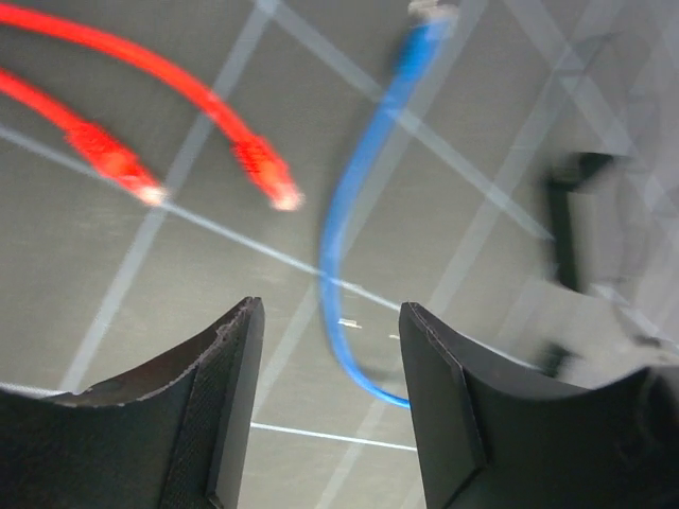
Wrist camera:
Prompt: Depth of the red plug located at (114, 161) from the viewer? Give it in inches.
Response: 6.8 inches

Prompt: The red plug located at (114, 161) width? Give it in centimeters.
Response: 1.5 centimeters

